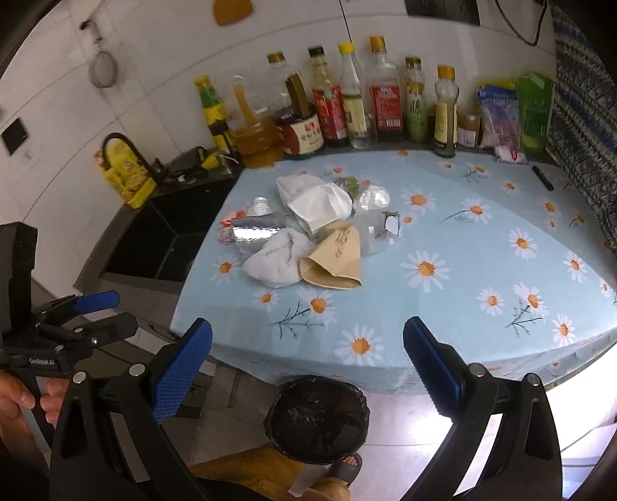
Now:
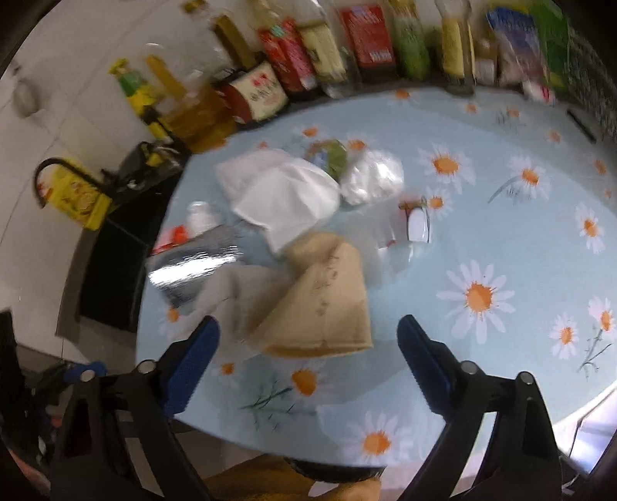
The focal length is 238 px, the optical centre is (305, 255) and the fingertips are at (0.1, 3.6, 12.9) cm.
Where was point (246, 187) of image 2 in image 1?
[297, 194]
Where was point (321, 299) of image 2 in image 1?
[338, 249]
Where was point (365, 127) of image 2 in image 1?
[373, 172]
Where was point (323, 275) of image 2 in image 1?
[340, 236]
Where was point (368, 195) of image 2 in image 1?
[368, 208]
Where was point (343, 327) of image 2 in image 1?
[347, 267]
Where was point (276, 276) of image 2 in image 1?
[311, 243]
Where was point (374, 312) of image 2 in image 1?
[363, 270]
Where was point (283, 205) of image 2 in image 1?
[319, 207]
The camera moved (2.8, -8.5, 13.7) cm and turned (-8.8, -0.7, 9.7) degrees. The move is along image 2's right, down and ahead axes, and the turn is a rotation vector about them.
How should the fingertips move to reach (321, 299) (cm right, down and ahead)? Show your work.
In image 1: (338, 249)
Lens distortion: small
Corrected for the turn = (338, 249) rotated by (8.8, 0.7, -9.7) degrees = (337, 206)
Parallax in y = 206 − 299 = -93 px
Pixels from centre = 206 − 255 = -49 px
Depth = (focal length × move down − pixels from centre × move ahead) / parallax = (238 × (-8.5) − (-49) × 13.7) / (-93) = (-2023 − (-671.3)) / (-93) = -1351.7 / (-93) = 14.5 cm
Right of the camera = (x − centre x) × depth / focal length = (321 − 305) × 14.5 / 238 = 1.0 cm
Down from the camera = (y − centre y) × depth / focal length = (299 − 255) × 14.5 / 238 = 2.7 cm
Offset = (right, down, depth) − fingertips = (1.0, 2.7, 14.5) − (0.1, 3.6, 12.9) = (0.9, -0.9, 1.6) cm
Is that point where the fingertips would close? no
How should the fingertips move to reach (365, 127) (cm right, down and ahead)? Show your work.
In image 1: (373, 172)
Lens distortion: too large to triangulate
Depth ≈ 25.9 cm
Right of the camera ≈ 7.5 cm
Down from the camera ≈ -16.0 cm
Offset = (right, down, depth) − fingertips = (7.5, -16.0, 25.9) − (0.1, 3.6, 12.9) = (7.4, -19.6, 13.0) cm
Is that point where the fingertips would close? no
